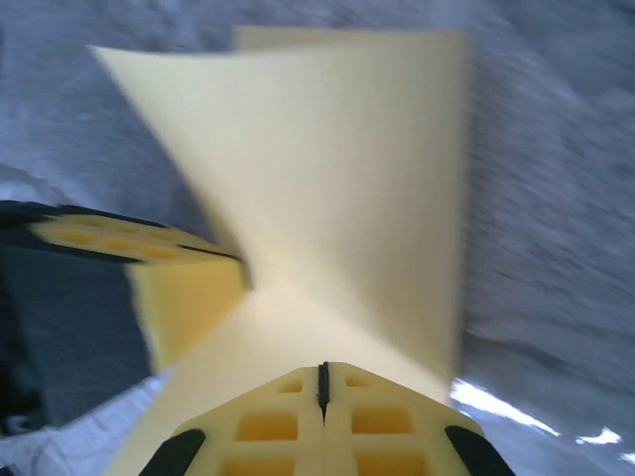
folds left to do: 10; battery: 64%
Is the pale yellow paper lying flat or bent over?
The paper is bent over on itself.
Report the depth value at the spot at x=382, y=452.
5.8 centimetres
What's the range from the camera to the sheet at x=327, y=169?
11.2 centimetres
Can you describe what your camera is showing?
A pale yellow piece of paper is bent over above a crinkled grey surface, with a yellow and black gripper at the left and yellow gripper fingers at the bottom edge.
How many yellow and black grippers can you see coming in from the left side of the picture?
One
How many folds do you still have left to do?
10 folds
